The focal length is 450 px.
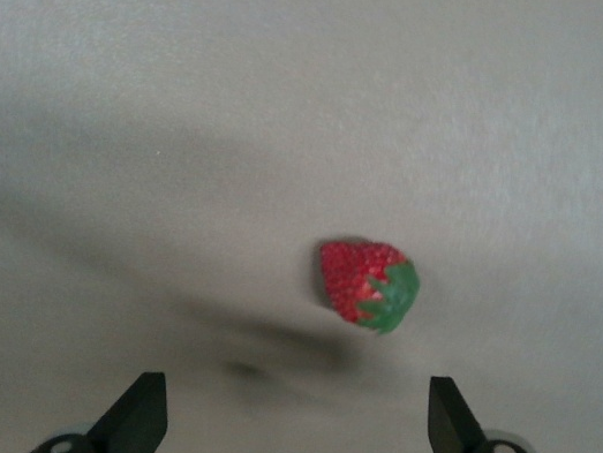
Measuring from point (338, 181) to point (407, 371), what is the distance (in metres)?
0.08

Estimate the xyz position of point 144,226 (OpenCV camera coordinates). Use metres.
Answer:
(-0.058, 0.000, 0.169)

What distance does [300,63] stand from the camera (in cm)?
16.1

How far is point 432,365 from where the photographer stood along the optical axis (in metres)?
0.18

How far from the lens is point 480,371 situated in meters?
0.18

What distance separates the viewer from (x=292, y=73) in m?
0.16

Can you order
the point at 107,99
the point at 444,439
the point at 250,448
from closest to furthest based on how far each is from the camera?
1. the point at 444,439
2. the point at 107,99
3. the point at 250,448

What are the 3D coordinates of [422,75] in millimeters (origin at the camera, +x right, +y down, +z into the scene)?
(45, -56, 162)

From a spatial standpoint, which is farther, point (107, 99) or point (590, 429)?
point (590, 429)

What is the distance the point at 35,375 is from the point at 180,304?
6.4 centimetres

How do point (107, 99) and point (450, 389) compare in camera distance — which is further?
point (107, 99)

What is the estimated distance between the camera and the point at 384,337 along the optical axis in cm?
17.8

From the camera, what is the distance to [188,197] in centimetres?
16.8

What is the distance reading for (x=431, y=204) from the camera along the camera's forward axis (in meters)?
0.17

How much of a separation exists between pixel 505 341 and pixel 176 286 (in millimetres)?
134

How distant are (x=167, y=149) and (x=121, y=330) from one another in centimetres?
7.2

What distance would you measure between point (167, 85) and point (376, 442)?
6.42 inches

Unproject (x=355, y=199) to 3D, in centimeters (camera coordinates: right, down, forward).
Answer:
(2.1, -1.0, 16.9)

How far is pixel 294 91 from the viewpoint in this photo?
0.534 feet

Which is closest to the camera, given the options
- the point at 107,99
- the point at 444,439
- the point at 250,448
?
the point at 444,439

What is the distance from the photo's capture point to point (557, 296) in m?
0.18

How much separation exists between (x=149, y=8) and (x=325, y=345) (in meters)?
0.14

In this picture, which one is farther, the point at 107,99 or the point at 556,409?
the point at 556,409
